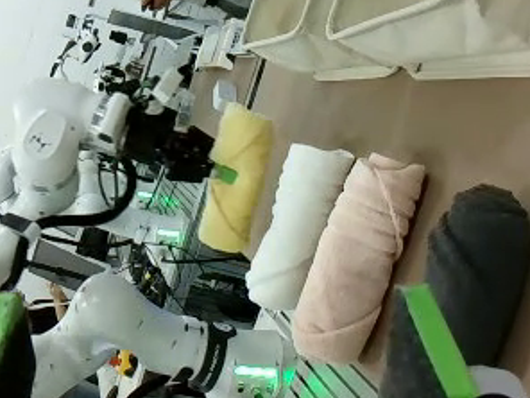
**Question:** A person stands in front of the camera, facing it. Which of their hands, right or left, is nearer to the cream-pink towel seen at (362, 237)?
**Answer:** left

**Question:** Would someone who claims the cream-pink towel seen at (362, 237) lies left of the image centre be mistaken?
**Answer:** yes

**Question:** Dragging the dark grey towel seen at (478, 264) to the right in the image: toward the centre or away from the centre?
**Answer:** away from the centre

